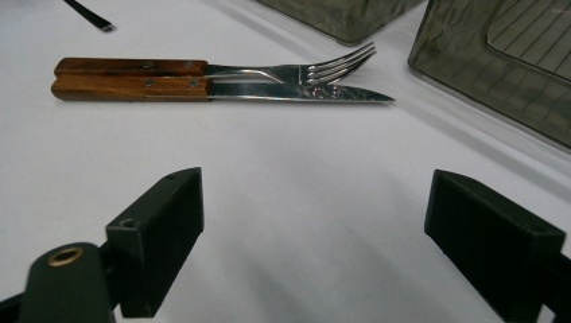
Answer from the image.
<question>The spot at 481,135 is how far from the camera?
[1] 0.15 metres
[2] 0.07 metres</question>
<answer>[1]</answer>
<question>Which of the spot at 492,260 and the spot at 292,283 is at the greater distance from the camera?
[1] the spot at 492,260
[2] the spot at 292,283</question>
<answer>[2]</answer>
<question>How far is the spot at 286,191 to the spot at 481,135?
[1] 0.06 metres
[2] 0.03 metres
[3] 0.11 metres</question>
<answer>[3]</answer>
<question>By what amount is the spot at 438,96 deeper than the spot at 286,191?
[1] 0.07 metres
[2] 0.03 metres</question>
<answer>[2]</answer>
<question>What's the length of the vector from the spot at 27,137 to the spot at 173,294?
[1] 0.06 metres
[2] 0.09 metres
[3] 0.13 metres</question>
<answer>[3]</answer>
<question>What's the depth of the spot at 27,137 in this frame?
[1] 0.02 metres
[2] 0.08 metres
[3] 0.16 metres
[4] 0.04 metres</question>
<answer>[3]</answer>
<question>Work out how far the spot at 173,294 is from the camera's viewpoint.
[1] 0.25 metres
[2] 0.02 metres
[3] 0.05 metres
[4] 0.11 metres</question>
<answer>[4]</answer>
